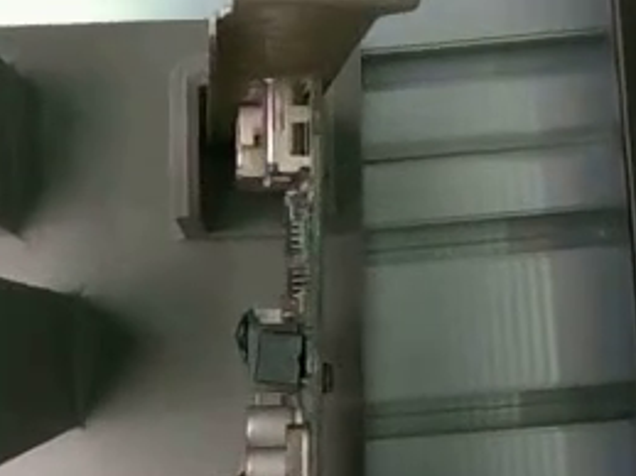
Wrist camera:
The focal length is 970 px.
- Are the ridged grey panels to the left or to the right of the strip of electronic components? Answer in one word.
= Right
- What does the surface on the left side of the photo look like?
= A plain, smooth grey surface
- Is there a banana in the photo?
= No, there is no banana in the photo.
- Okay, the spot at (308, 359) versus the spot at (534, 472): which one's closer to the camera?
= spot at (308, 359)
